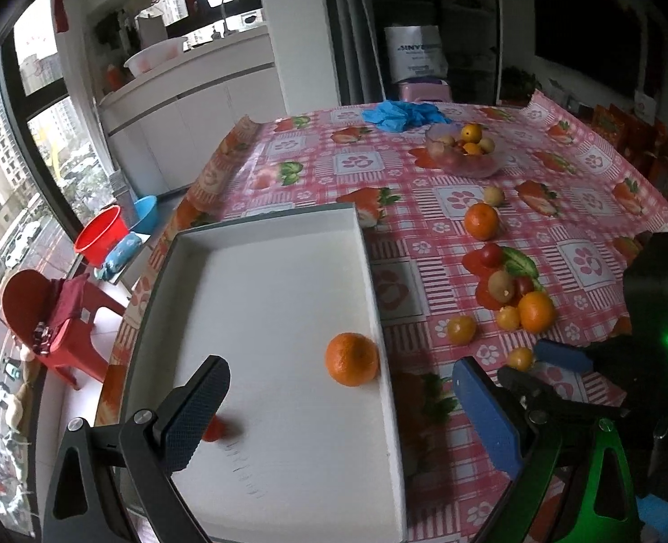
Q: What's the straight distance from the spot at 189,339 over to the spot at 250,418 (cm)?
A: 10.0
Q: camera to the spot at 193,315 distance pls
Give it in cm.
A: 24.8
Q: What's the camera depth reading for the spot at 250,418 (cm)?
A: 17.8
Q: For this image, is the camera closer to the spot at 243,77 or not, when compared with the spot at 189,339? Answer yes or no.
A: no
Q: Distance, the spot at 240,321 to the spot at 193,315 (cm)?
A: 5.7
Q: How far would I have to move to get from the spot at 484,417 to the spot at 243,77 in a straight line (cm)?
A: 152.9
Q: Do you think the spot at 240,321 or the spot at 484,417 is closer to the camera?
A: spot at 484,417
